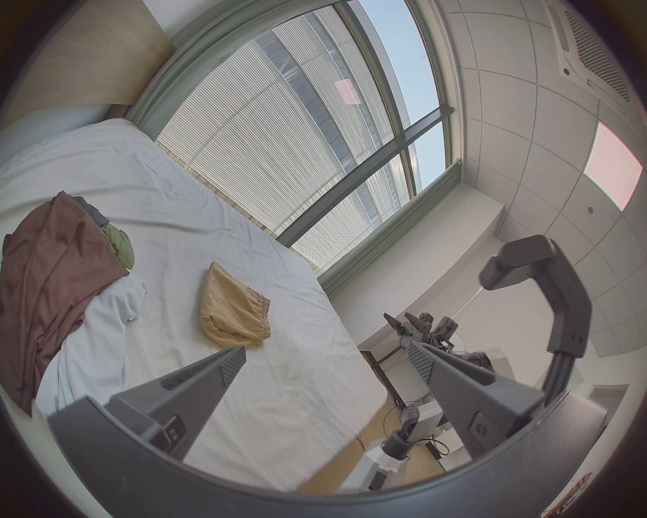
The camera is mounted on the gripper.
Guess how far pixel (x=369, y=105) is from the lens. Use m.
Approximately 1.221 meters.
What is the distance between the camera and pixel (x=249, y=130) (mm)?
Approximately 984 millimeters.
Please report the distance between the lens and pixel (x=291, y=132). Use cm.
Roughly 113.3 centimeters.
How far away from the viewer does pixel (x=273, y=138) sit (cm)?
110.1 centimeters, roughly.
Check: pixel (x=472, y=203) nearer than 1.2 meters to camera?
No
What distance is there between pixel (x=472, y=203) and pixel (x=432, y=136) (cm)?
Close to 113.1 centimeters.
